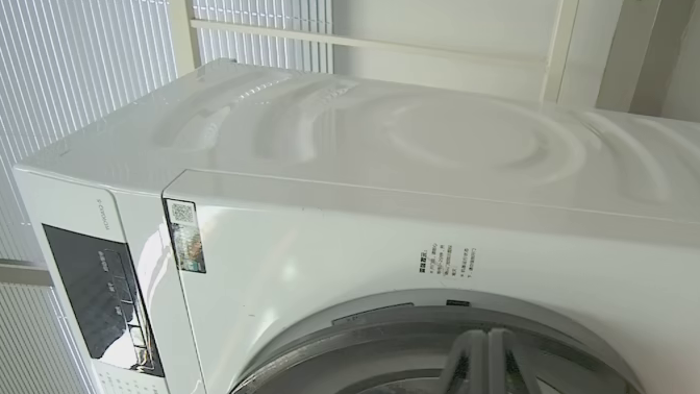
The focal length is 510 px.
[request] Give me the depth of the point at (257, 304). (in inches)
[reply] That's 20.0 inches.
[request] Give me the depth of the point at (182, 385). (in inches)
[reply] That's 22.4 inches.
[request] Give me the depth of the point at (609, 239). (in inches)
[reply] That's 16.4 inches.
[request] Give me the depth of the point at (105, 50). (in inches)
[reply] That's 55.2 inches.
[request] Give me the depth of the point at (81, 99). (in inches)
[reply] That's 57.4 inches.
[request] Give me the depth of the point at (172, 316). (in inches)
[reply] That's 21.0 inches.
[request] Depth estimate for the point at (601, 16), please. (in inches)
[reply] 48.5 inches, roughly.
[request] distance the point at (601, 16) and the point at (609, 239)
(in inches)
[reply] I'd say 39.8 inches.
